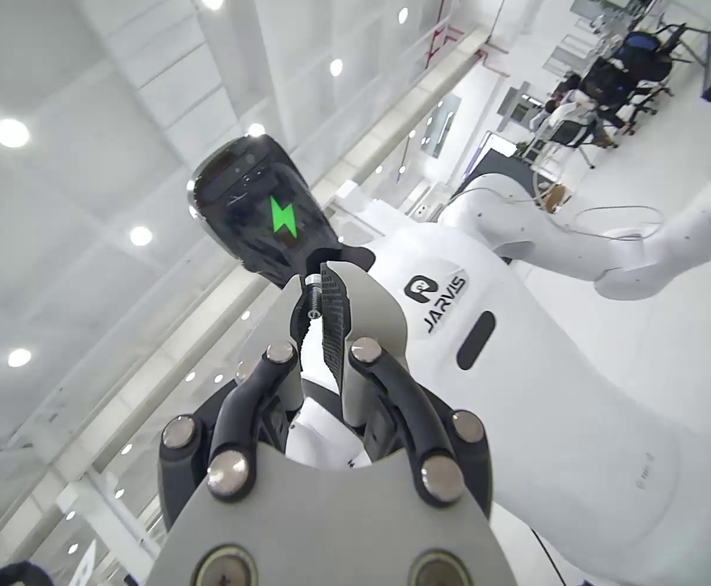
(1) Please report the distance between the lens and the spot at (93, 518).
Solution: 384.1 centimeters
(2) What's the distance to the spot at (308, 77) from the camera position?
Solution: 387.3 centimeters
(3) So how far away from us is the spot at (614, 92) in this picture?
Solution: 260.8 centimeters
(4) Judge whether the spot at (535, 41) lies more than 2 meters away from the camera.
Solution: yes
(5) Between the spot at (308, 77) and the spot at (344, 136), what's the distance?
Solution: 141.8 centimeters
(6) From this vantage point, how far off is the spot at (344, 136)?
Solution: 521.0 centimeters
